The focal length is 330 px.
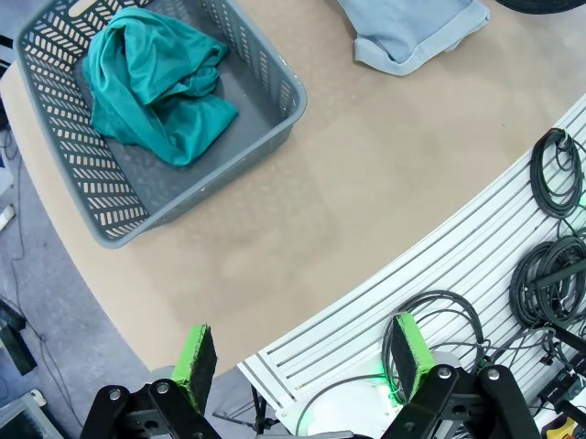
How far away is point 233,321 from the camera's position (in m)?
0.394

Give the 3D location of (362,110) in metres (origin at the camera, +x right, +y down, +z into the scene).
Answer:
(0.086, -0.134, 0.381)

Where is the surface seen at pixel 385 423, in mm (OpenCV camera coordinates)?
(147, 319, 437)

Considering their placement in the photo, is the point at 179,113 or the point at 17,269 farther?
the point at 17,269

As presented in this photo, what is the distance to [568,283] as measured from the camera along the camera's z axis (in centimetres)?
52.2

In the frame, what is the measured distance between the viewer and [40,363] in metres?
1.300

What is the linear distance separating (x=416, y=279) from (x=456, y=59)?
0.361m

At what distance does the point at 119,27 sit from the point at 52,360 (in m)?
1.782

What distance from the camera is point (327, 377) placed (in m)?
0.548

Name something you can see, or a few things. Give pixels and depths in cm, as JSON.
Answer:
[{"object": "teal shirt", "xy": [157, 82], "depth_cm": 28.5}]

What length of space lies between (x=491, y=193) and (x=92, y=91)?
64.9 centimetres

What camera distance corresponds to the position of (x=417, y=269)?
21.18 inches

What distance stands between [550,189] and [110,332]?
166.3 cm

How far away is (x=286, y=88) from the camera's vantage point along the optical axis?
0.922 feet

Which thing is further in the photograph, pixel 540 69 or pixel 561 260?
pixel 561 260

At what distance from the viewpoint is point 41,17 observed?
0.824 ft

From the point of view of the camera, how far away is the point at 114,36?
234 mm

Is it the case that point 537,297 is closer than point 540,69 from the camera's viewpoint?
No
